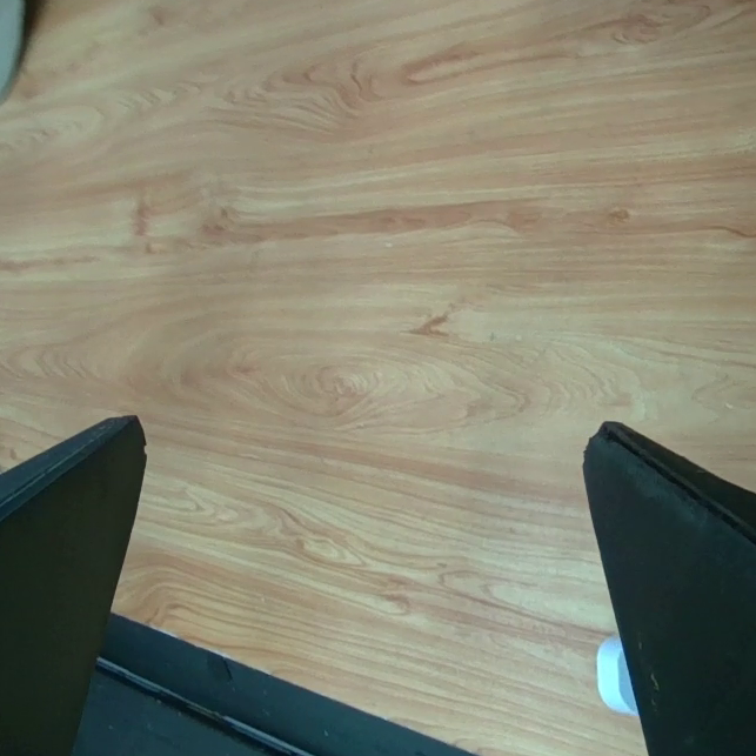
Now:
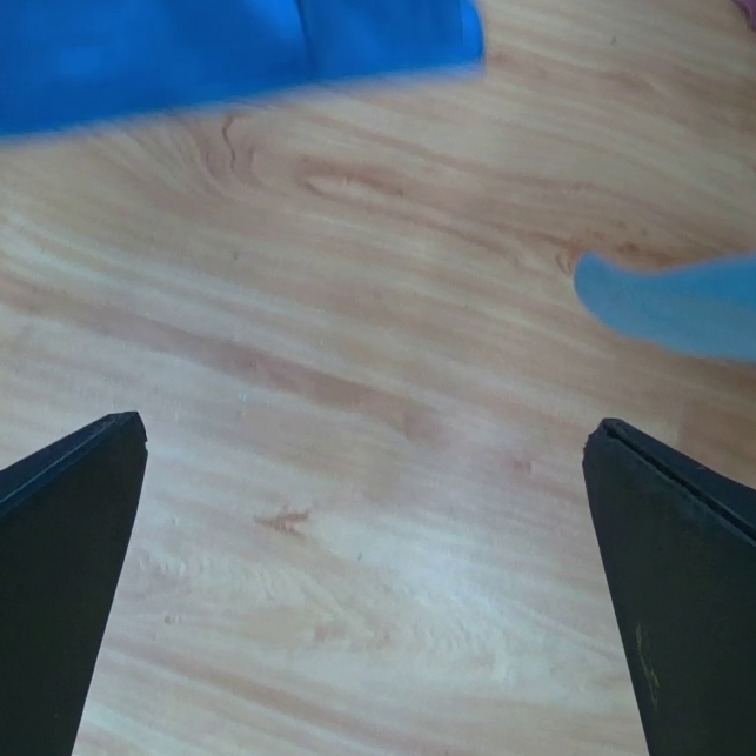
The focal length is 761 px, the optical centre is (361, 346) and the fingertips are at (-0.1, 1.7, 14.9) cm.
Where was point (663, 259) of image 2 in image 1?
out of view
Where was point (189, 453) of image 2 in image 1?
[359, 298]
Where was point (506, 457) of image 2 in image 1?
[603, 214]
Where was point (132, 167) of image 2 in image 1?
[302, 126]
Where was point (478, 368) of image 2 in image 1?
[562, 152]
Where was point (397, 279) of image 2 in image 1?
[485, 114]
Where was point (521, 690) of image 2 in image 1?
[665, 422]
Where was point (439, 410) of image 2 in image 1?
[536, 198]
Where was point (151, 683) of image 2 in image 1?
[353, 478]
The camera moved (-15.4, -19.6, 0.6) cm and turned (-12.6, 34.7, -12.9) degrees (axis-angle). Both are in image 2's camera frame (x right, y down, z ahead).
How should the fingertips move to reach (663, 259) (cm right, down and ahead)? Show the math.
Match in image 1: out of view, so can't triangulate
Estimated depth ~ 36.1 cm
Right of the camera = (x - centre x) * depth / focal length = (663 - 361) * 36.1 / 761 = 14.3 cm
Down from the camera = (y - centre y) * depth / focal length = (259 - 346) * 36.1 / 761 = -4.1 cm
Offset = (right, down, depth) - fingertips = (14.3, -4.1, 36.1) - (-0.1, 1.7, 14.9) = (14.4, -5.8, 21.2) cm
Is that point where the fingertips would close? no
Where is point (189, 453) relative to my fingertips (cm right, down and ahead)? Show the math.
Match in image 1: (359, 298)
Lens distortion: small
With the camera's turn undone = (359, 298) rotated by (12.6, -34.7, 12.9) degrees = (-141, 29)
Disparity in y = 29 - 453 = -424 px
Pixels from centre = 29 - 346 = -317 px
Depth = (focal length * move down - pixels from centre * move ahead) / disparity = (761 * (-19.6) - (-317) * 0.6) / (-424) = (-14915.6 - (-190.2)) / (-424) = -14725.4 / (-424) = 34.7 cm
Right of the camera = (x - centre x) * depth / focal length = (189 - 361) * 34.7 / 761 = -7.8 cm
Down from the camera = (y - centre y) * depth / focal length = (453 - 346) * 34.7 / 761 = 4.9 cm
Offset = (right, down, depth) - fingertips = (-7.8, 4.9, 34.7) - (-0.1, 1.7, 14.9) = (-7.7, 3.2, 19.8) cm
Is that point where the fingertips would close? no
